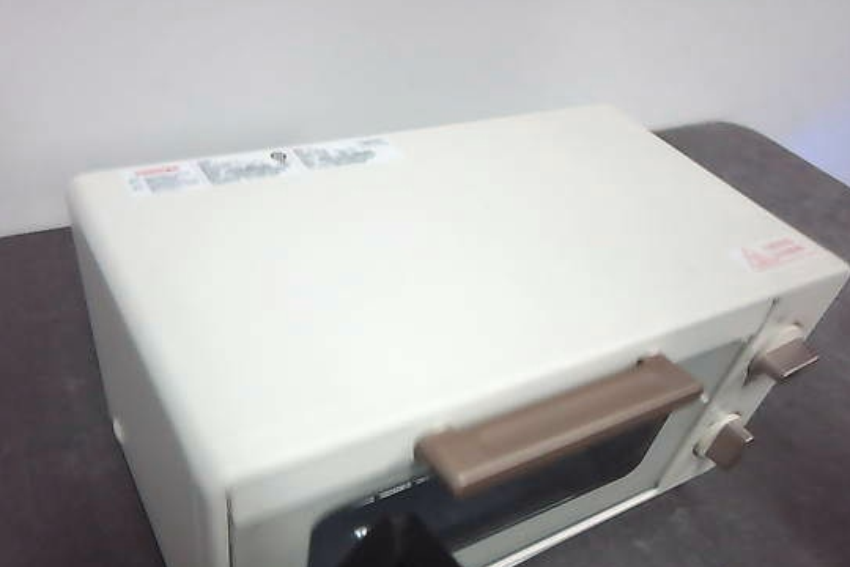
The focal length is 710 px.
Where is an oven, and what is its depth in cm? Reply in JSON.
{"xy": [421, 282], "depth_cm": 32.4}
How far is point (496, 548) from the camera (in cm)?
41.3
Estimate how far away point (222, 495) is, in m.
0.24
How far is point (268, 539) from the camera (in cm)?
27.7
